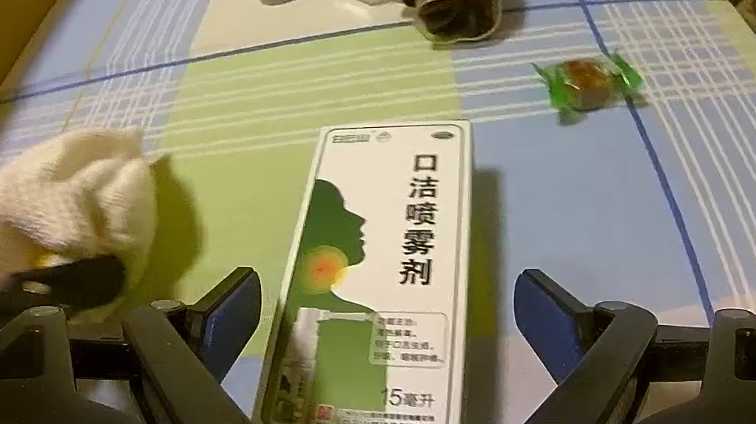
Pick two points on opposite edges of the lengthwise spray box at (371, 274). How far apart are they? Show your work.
Physical span ≈ 4.9 cm
Edges: (286, 271), (467, 278)
Span in the image = √((467 − 286)² + (278 − 271)²) = 181 px
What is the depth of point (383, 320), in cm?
13.4
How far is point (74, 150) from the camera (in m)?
0.178
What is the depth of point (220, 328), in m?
0.105
